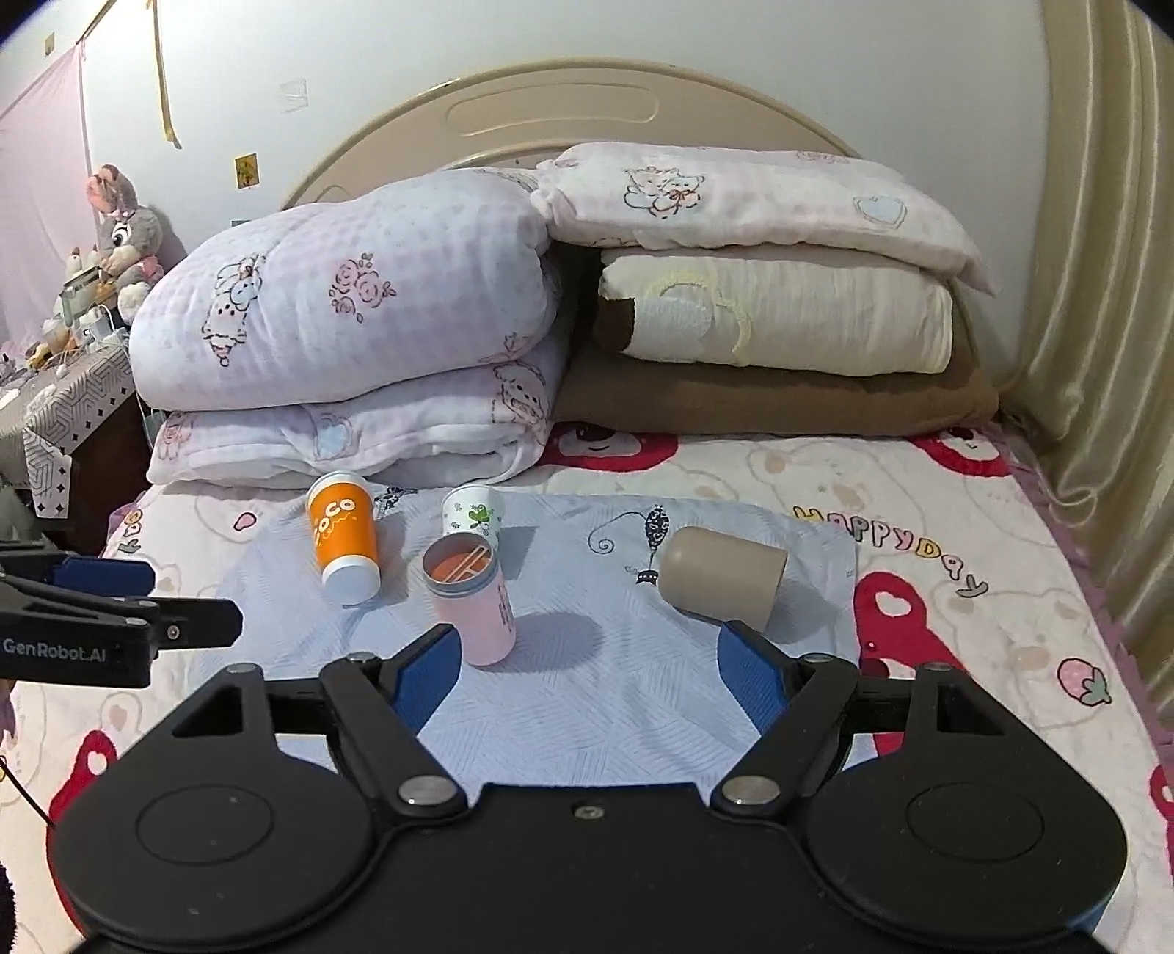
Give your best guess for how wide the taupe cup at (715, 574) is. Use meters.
I'd estimate 0.074 m.
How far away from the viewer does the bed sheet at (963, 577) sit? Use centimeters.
About 51.1 cm.
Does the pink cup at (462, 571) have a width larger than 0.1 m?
no
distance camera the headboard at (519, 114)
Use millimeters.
Looks like 814 mm.
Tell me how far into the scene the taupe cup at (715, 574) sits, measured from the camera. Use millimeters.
Close to 445 mm.
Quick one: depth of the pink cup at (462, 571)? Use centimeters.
The camera is 40.8 cm from the pink cup at (462, 571).
